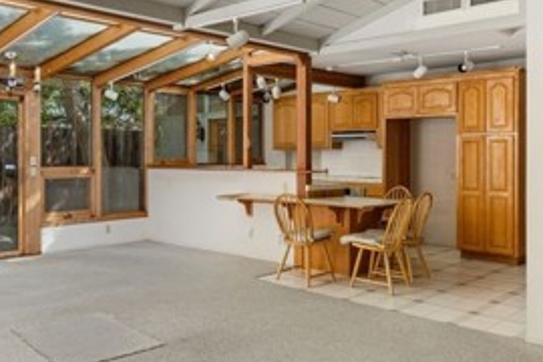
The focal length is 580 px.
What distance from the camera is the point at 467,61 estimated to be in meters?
7.09

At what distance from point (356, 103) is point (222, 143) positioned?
2229mm

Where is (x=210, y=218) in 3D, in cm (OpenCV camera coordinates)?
(-87, 49, 776)

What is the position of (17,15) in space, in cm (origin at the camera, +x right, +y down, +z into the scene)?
(-240, -156, 506)

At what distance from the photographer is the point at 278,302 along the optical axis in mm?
5112

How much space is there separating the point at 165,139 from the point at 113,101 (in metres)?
1.06

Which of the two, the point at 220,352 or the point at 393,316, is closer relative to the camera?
the point at 220,352

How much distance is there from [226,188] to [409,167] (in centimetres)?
284

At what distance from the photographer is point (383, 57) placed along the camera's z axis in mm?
7284

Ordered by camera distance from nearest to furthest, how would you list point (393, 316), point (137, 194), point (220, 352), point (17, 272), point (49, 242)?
point (220, 352) < point (393, 316) < point (17, 272) < point (49, 242) < point (137, 194)

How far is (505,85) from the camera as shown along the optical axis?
7.23m

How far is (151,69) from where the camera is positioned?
7.74 metres

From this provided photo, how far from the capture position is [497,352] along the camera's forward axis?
4.04 m

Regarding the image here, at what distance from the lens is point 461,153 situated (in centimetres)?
764

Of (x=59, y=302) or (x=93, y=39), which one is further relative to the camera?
(x=93, y=39)

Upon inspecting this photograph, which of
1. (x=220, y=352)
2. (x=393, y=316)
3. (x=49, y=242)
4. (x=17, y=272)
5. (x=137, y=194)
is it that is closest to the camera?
(x=220, y=352)

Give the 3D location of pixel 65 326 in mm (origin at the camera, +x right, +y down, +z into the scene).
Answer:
(-1543, 1075, 4150)

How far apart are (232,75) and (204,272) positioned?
3.17 meters

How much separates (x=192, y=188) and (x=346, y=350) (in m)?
4.49

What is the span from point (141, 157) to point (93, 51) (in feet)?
8.23

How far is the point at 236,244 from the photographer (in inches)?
294

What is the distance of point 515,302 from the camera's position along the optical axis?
5410mm
